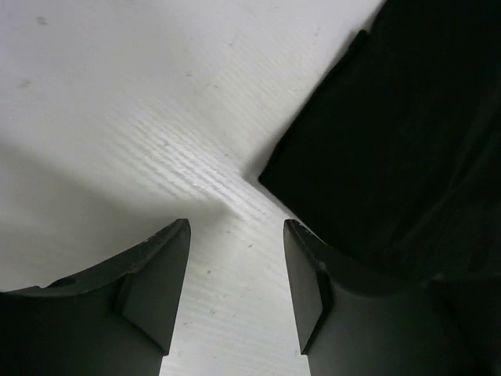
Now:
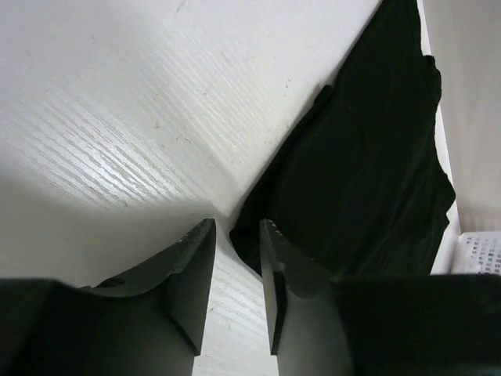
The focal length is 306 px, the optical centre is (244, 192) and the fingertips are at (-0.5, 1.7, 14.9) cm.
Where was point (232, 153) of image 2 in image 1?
[261, 100]
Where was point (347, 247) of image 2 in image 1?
[397, 202]
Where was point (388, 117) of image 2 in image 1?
[444, 63]
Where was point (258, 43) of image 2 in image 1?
out of view
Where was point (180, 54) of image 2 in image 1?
[205, 9]
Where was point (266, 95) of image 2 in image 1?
[295, 44]
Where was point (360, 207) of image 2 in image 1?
[412, 161]
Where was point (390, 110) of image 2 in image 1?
[445, 55]
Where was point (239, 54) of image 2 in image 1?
[263, 6]
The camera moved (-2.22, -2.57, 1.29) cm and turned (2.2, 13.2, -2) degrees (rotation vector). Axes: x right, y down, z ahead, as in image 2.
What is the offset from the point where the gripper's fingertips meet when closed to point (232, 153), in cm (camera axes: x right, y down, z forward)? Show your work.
Match in image 1: (261, 100)
Lens distortion: small
With the camera's turn undone = (261, 100) rotated by (-2.2, -13.2, 2) degrees = (193, 111)
Parallax in y = 111 − 153 = -42 px
Pixels from centre = 111 − 192 = -81 px
Depth = (focal length × move down − pixels from centre × move ahead) / parallax = (306 × (-2.57) − (-81) × 1.29) / (-42) = (-786.42 − (-104.49)) / (-42) = -681.93 / (-42) = 16.2 cm
Right of the camera = (x − centre x) × depth / focal length = (232 − 244) × 16.2 / 306 = -0.6 cm
Down from the camera = (y − centre y) × depth / focal length = (153 − 192) × 16.2 / 306 = -2.1 cm
Offset = (right, down, depth) − fingertips = (-0.6, -2.1, 16.2) − (-0.5, 1.7, 14.9) = (-0.1, -3.8, 1.3) cm
Between the fingers? no
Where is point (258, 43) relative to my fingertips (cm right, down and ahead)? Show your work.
Match in image 1: out of view, so can't triangulate
Depth ≈ 16.2 cm
Right of the camera = (x − centre x) × depth / focal length = (258 − 244) × 16.2 / 306 = 0.7 cm
Down from the camera = (y − centre y) × depth / focal length = (43 − 192) × 16.2 / 306 = -7.9 cm
Offset = (right, down, depth) − fingertips = (0.7, -7.9, 16.2) − (-0.5, 1.7, 14.9) = (1.2, -9.6, 1.3) cm
Between the fingers? no
